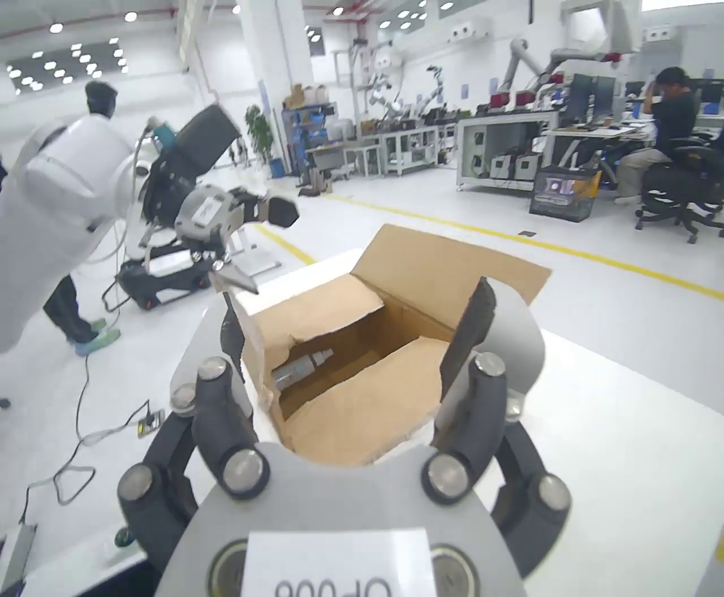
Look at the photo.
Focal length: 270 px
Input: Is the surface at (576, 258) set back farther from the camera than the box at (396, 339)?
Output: Yes
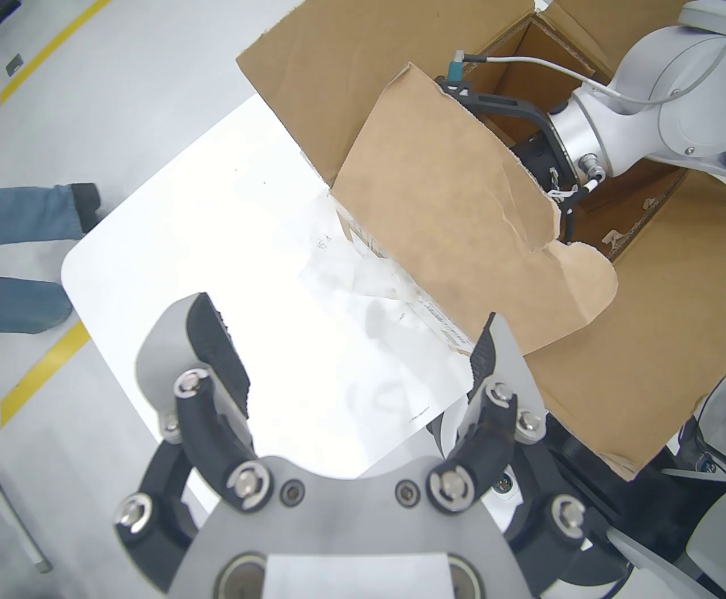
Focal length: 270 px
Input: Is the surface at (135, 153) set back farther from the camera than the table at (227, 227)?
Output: Yes
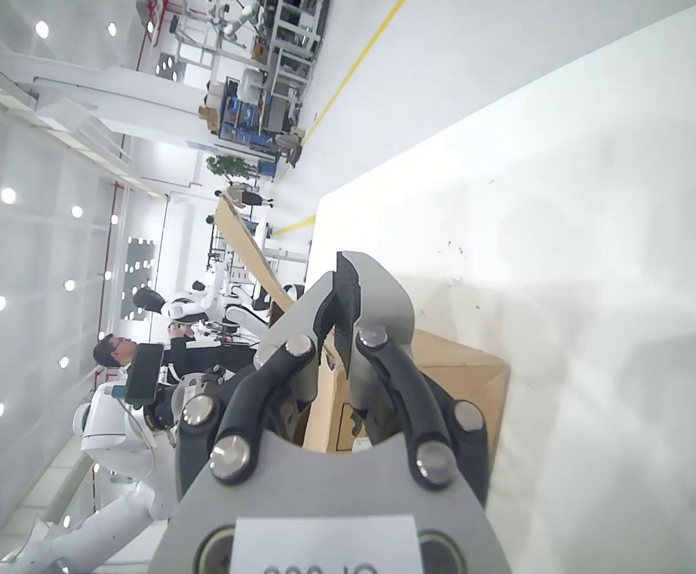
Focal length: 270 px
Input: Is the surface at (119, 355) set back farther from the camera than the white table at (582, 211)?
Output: Yes
